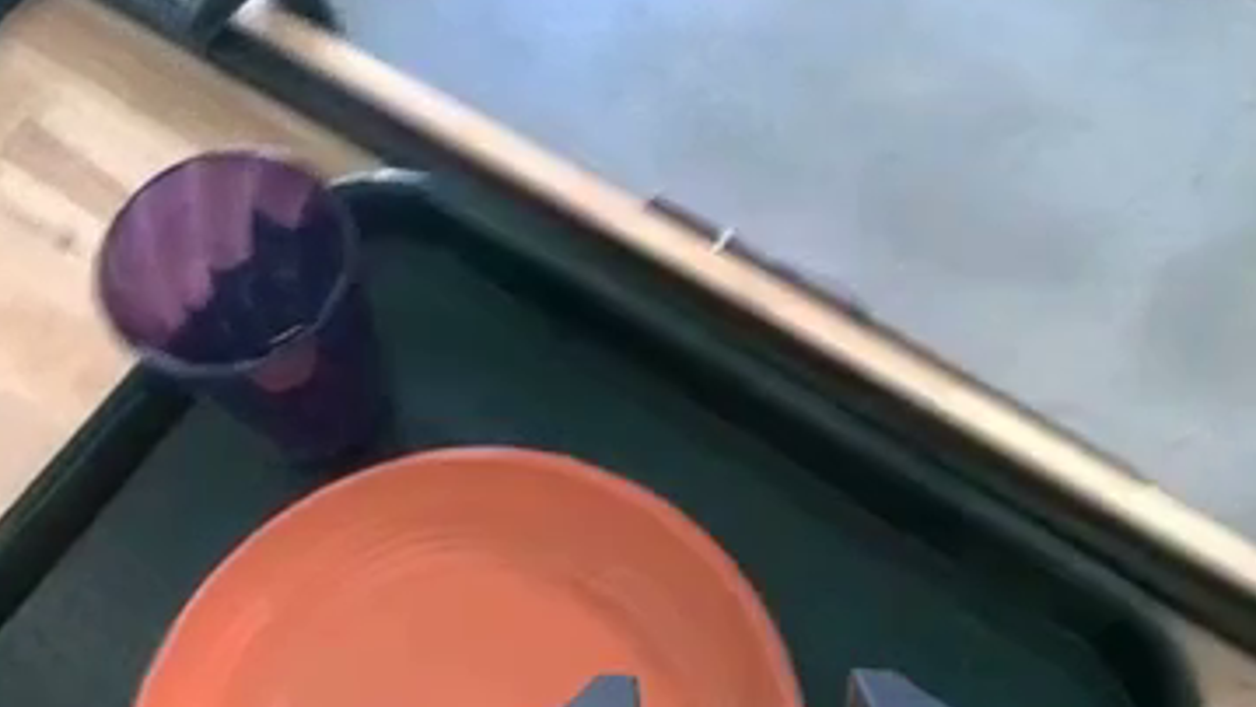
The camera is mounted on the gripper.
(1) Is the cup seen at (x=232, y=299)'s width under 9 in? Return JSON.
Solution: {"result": true}
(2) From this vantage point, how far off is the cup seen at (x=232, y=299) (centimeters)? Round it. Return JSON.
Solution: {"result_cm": 44}
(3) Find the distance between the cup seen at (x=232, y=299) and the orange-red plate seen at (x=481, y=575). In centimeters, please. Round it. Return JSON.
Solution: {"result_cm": 15}
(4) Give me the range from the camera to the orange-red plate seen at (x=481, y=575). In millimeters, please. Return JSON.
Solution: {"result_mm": 460}
